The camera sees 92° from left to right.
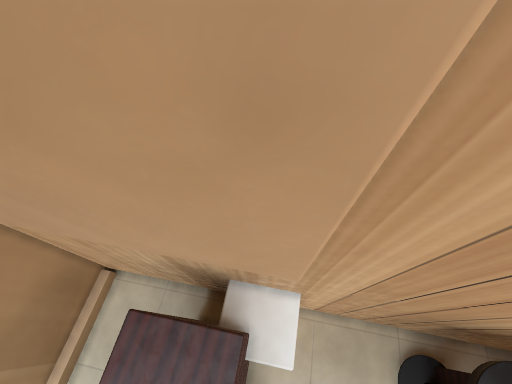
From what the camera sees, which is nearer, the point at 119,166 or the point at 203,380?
the point at 119,166

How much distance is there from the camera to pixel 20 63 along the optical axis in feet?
0.564

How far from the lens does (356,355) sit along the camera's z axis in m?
1.314

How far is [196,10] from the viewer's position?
120mm

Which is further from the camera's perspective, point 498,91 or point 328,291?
point 328,291

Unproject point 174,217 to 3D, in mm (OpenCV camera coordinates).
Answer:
(-129, 40, 391)

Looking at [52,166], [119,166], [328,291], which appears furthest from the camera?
[328,291]

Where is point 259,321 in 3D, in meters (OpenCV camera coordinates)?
(0.013, 0.496, 0.945)

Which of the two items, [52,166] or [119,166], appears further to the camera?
[52,166]

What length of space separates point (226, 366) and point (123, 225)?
46.1 cm

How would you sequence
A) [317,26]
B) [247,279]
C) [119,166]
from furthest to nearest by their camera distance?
1. [247,279]
2. [119,166]
3. [317,26]

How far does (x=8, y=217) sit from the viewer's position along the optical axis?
0.643 m

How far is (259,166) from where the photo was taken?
224 mm

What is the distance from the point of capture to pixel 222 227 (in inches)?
15.31

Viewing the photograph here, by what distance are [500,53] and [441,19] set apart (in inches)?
2.61

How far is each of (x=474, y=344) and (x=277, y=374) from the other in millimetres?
1069

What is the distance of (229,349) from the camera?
0.666 metres

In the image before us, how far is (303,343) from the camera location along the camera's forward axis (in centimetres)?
134.7

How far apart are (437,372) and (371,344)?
11.64 inches

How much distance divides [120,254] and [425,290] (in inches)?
41.28

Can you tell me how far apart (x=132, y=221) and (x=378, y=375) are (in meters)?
1.480

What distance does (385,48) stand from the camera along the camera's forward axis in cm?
11.9

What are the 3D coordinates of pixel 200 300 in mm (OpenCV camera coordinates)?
(-331, 646, 1469)
